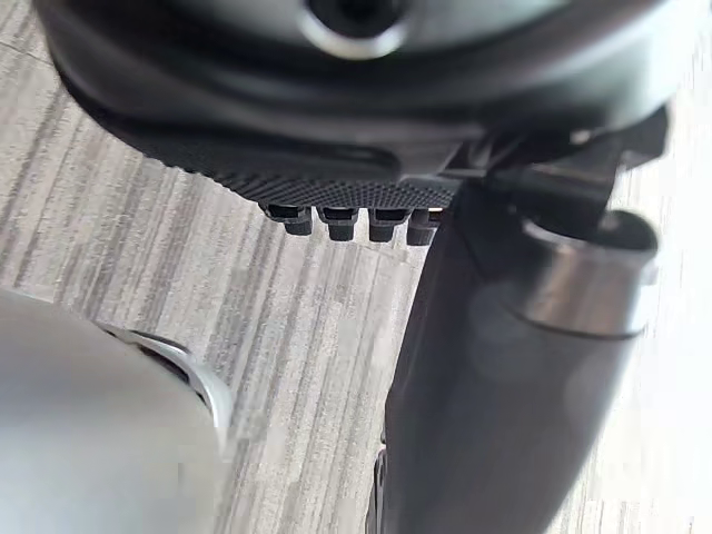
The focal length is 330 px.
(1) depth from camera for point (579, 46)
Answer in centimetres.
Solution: 3.5 cm
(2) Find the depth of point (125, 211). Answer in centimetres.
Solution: 51.9 cm
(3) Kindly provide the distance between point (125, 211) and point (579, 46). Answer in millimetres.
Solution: 638 mm
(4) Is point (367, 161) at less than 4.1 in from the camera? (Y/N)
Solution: Y
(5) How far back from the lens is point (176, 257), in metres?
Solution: 0.546 m
